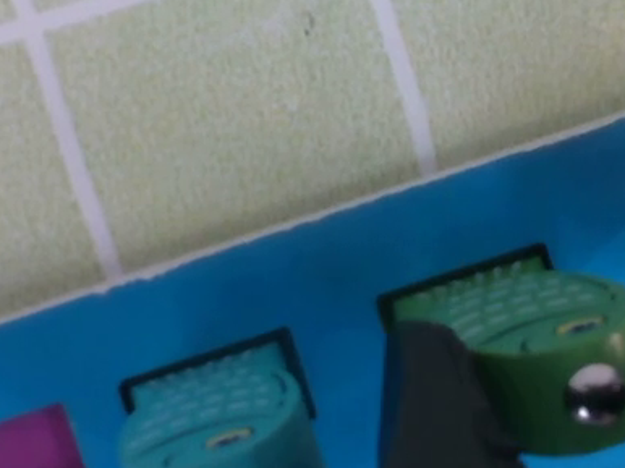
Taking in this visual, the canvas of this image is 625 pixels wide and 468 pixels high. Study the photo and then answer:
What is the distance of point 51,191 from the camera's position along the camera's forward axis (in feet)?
0.442

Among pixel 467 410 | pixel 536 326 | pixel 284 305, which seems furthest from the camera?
pixel 284 305

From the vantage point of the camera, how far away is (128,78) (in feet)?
0.440

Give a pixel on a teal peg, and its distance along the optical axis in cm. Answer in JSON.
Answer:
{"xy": [212, 444], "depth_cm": 10.8}

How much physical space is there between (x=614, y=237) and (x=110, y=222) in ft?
0.229

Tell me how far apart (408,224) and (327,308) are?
16mm

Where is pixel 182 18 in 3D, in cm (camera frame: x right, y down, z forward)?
(-1.8, -3.0, 13.4)

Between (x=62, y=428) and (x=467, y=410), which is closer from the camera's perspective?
(x=467, y=410)

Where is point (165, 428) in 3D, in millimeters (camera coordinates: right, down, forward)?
(-17, 23, 116)

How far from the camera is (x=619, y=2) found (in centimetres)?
14.1

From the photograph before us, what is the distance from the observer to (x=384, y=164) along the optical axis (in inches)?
5.50

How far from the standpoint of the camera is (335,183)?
13.9cm

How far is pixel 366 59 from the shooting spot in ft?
0.452

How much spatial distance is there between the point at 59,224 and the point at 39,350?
0.057 feet

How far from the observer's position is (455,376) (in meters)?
0.098

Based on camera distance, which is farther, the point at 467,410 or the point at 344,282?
the point at 344,282

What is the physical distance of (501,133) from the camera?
0.141 metres
